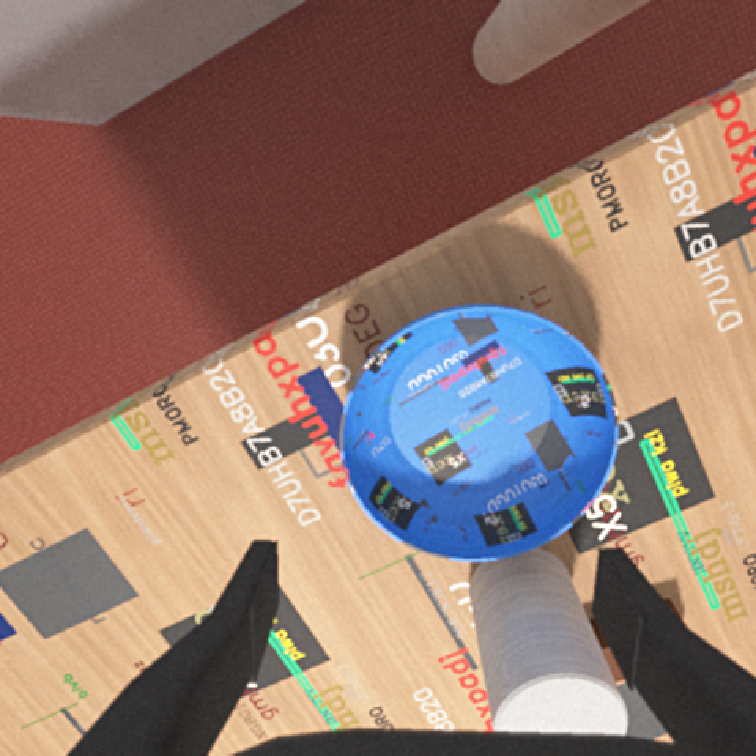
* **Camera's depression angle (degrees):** 71
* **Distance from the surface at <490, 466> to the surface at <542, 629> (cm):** 7.3
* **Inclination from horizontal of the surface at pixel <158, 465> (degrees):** 0
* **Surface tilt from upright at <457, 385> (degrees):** 90
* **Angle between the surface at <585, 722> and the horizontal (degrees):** 0
